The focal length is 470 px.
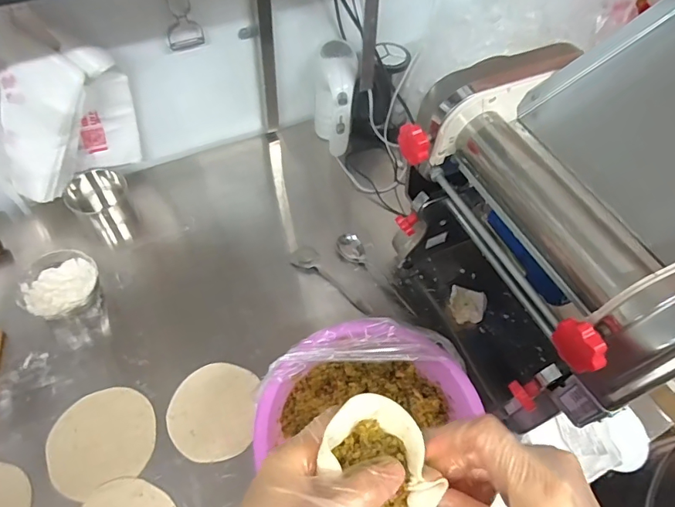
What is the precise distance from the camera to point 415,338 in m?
0.606

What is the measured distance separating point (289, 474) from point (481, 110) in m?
0.436

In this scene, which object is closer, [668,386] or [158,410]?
[158,410]

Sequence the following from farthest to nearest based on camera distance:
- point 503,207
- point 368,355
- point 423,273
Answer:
point 423,273 > point 368,355 > point 503,207

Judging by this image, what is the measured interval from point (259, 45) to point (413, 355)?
1.875 ft

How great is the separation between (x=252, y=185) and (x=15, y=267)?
47.3 centimetres

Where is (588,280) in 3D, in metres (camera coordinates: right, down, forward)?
(0.239, 0.026, 0.444)

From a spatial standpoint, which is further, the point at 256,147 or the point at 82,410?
the point at 256,147

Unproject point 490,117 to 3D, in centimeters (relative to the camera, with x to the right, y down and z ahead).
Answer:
(17.3, -15.4, 52.8)

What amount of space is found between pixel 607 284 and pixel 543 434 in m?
0.306

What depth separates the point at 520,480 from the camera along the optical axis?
0.234 metres

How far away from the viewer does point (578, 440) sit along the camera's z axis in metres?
0.638

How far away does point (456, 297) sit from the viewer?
0.748m

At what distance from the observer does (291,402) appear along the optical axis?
0.610 m

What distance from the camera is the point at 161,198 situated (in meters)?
0.943

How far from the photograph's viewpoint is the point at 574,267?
454 mm

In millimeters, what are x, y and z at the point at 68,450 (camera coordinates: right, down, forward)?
(-350, 256, 609)

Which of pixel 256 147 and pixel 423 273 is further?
pixel 256 147

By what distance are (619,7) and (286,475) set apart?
40.13 inches

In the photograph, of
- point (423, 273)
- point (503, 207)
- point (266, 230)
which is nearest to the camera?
point (503, 207)

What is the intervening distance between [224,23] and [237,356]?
0.533 meters

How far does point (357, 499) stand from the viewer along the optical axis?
24.0cm

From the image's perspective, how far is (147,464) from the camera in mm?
607
